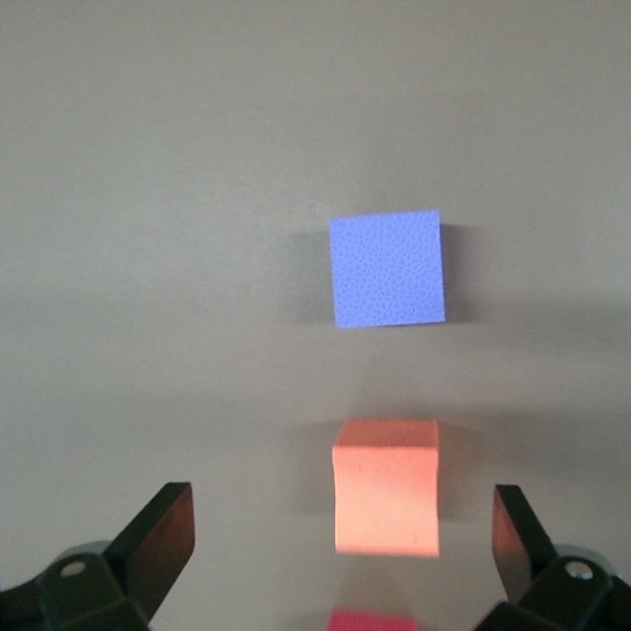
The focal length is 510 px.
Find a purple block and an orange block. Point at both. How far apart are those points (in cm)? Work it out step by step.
Purple block: at (388, 268), depth ≈ 27.5 cm
Orange block: at (387, 488), depth ≈ 29.0 cm
Offset across the image ≈ 12.3 cm
Depth offset = 29.0 − 27.5 = 1.5 cm
Distance = √(offset across the image² + depth offset²) = √(12.3² + 1.5²) = 12.4 cm
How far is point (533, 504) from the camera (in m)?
0.340
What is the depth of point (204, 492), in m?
0.363
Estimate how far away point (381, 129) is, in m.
0.327
